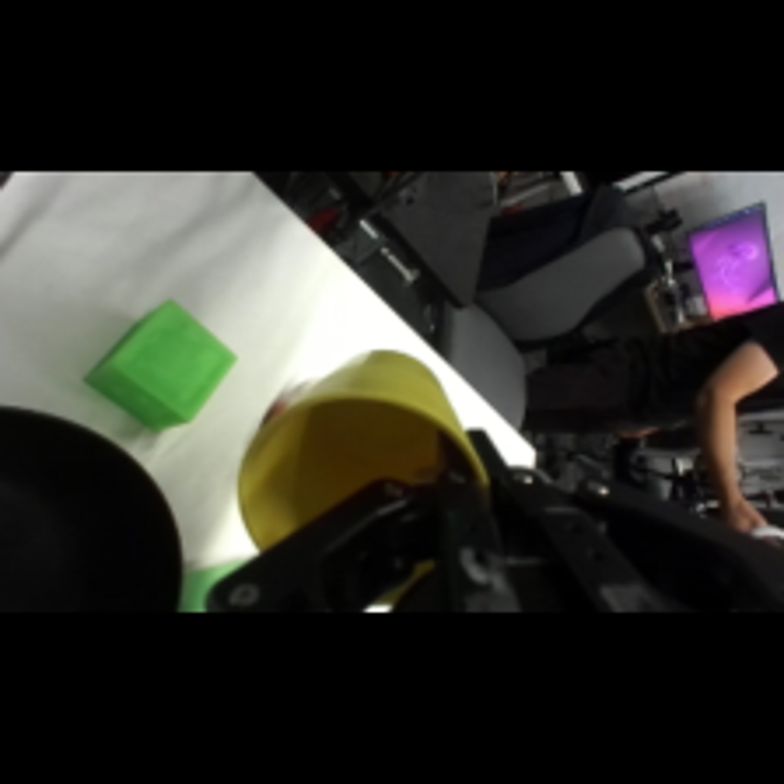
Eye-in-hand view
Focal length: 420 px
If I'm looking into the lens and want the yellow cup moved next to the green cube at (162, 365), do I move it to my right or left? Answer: right
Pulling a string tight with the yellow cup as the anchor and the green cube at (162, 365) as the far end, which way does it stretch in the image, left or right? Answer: left
